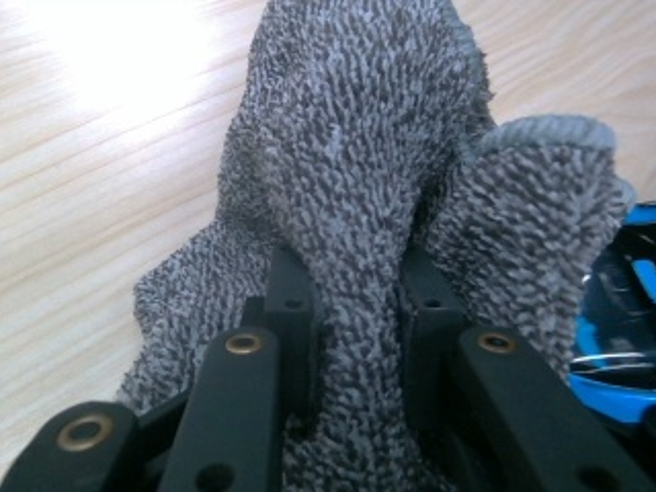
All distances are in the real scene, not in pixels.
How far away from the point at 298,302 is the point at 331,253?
1.2 centimetres

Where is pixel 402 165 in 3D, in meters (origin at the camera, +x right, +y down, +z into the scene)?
(0.015, -0.016, 0.091)

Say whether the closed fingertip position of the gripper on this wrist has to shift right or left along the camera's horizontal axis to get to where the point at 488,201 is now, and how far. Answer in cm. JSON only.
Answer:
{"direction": "right", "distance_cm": 3.1}

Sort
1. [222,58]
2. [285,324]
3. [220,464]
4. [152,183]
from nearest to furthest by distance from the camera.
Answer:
[220,464]
[285,324]
[152,183]
[222,58]

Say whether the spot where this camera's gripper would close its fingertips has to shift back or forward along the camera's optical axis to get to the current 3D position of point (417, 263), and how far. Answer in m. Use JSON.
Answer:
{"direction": "back", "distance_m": 0.023}

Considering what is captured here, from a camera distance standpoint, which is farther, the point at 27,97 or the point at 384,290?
the point at 27,97

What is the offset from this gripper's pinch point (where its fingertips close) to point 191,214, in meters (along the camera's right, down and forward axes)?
(-0.048, -0.018, 0.030)

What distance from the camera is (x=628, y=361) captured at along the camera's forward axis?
95 millimetres

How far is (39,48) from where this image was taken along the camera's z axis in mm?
175

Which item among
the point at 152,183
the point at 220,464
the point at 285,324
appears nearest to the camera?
the point at 220,464

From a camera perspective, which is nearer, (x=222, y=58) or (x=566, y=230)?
(x=566, y=230)

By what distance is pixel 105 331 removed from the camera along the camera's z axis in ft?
0.395

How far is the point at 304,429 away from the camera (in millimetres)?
79

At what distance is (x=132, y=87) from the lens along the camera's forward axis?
0.561 ft

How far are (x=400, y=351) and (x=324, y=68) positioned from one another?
58 millimetres

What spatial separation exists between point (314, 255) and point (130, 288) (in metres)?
0.071

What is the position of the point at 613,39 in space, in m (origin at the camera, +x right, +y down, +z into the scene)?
(0.145, -0.105, 0.233)

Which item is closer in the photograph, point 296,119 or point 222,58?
point 296,119

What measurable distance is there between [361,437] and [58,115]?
0.156m

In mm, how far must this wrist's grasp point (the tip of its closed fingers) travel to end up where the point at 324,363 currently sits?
36

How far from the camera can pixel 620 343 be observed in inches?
3.97

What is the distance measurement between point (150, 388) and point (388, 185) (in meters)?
0.062

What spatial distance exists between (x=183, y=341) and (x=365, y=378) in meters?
0.039

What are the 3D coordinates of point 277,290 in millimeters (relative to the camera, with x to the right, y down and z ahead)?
(-9, 8, 81)

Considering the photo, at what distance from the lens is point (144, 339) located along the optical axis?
0.114 m

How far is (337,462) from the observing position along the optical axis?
78mm

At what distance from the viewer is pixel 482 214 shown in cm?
9.7
